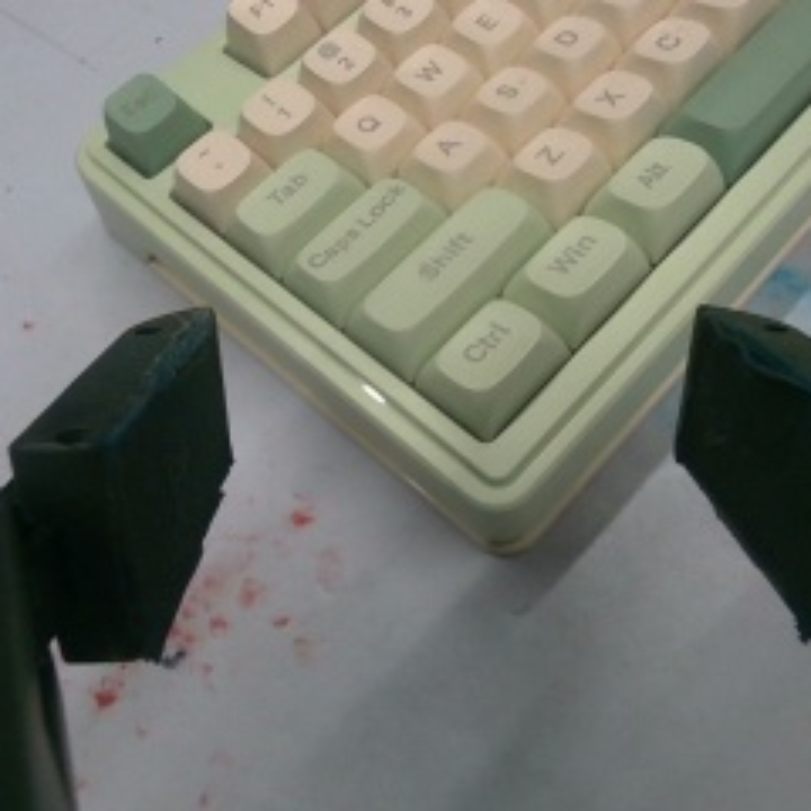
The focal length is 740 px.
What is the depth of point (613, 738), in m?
0.120
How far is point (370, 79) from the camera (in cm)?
16.3
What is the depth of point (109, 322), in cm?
18.8
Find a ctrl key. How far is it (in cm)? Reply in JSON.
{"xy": [501, 356], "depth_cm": 12.5}
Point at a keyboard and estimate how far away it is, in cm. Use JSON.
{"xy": [454, 187], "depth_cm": 14.6}
